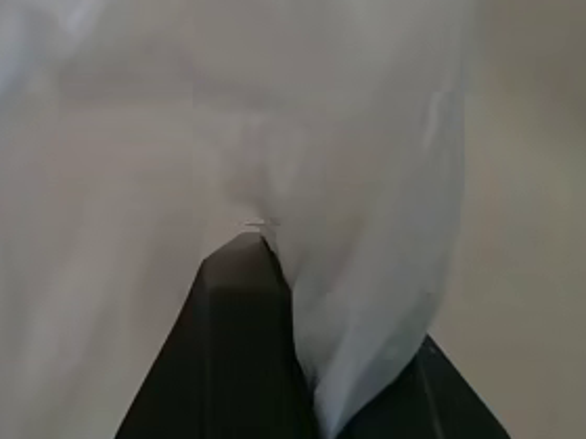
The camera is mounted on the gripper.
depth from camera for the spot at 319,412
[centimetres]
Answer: 6.6 cm
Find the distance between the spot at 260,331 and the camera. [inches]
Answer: 2.6 in
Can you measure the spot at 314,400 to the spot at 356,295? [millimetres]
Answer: 9 mm
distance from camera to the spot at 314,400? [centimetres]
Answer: 6.6 cm
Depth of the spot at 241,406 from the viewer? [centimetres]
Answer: 6.3 cm
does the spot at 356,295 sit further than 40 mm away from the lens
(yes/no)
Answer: yes
